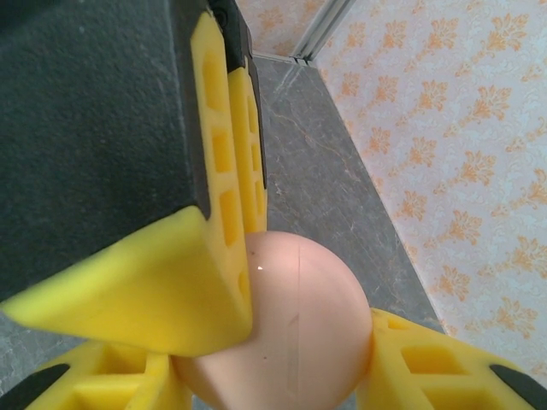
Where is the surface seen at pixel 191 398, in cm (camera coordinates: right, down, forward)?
(-1.7, 4.0, 6.7)

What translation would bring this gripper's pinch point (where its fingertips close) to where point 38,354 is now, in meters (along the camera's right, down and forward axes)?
(-0.205, 0.096, 0.192)

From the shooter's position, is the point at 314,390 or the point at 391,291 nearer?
the point at 314,390

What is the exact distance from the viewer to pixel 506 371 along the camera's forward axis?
0.061 m

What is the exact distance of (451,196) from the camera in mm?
537

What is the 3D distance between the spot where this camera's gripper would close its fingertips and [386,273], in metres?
0.480

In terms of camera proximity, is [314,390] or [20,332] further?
[20,332]

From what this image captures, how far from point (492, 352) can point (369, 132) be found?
0.424 meters

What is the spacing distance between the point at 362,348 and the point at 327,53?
0.769 metres

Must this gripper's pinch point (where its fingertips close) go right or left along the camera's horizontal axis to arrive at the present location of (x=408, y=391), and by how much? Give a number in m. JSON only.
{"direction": "right", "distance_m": 0.022}

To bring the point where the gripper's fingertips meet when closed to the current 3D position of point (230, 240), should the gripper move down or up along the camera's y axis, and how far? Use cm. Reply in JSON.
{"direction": "up", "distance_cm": 2.8}

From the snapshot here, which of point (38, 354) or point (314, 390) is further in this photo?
point (38, 354)

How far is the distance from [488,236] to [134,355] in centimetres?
55.0

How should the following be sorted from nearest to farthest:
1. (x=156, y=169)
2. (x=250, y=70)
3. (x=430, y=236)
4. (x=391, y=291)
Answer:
(x=156, y=169), (x=250, y=70), (x=391, y=291), (x=430, y=236)

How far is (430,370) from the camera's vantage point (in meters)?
0.070

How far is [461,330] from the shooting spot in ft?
1.762

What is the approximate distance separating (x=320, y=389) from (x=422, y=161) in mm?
569

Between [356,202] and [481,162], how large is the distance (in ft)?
0.649

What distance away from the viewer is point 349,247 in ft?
1.711

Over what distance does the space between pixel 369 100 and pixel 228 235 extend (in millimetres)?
658

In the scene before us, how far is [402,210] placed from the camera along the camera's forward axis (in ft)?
2.005

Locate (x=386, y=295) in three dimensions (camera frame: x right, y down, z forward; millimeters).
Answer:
(168, 143, 510)

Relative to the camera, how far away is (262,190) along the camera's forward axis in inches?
4.10

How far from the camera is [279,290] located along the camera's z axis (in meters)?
0.072

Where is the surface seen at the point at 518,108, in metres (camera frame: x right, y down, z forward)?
(0.333, -0.130, 0.456)

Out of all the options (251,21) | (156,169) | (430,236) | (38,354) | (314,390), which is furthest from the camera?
(251,21)

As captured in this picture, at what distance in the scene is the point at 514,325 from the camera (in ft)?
1.561
